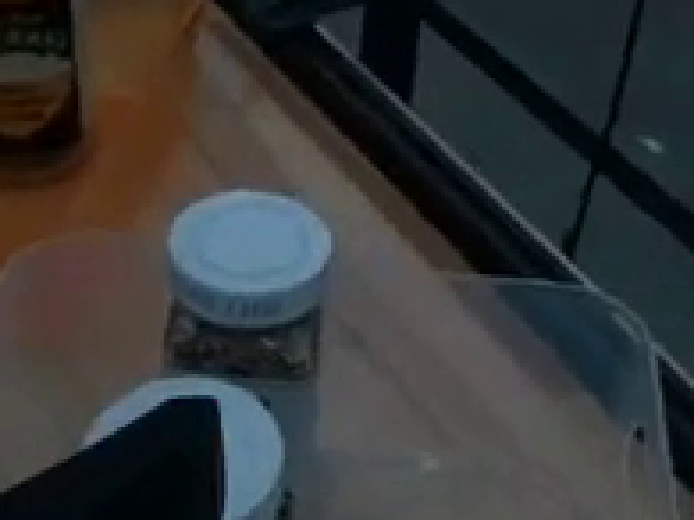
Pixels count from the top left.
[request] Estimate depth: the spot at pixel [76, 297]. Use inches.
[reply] Roughly 15.0 in.
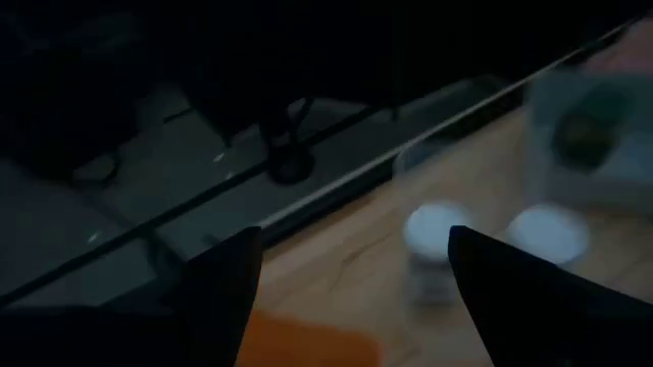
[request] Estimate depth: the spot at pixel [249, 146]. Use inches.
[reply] Roughly 71.8 in.
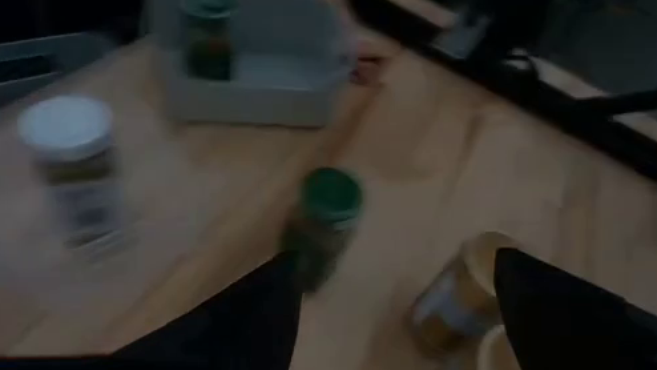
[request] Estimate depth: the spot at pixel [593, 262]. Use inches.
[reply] Roughly 17.9 in.
